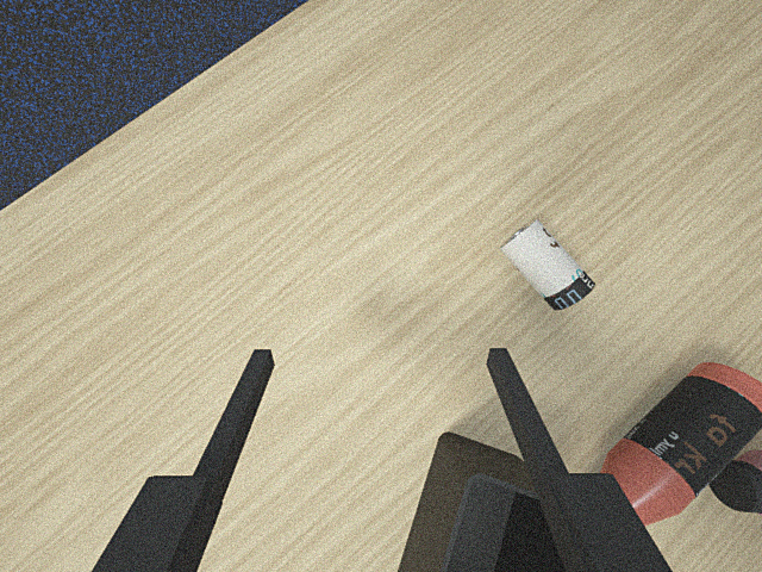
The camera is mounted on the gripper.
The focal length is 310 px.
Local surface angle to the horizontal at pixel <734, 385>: 43°
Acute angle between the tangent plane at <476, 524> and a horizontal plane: 0°
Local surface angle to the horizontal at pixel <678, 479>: 12°
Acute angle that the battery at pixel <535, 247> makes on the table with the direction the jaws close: 50°
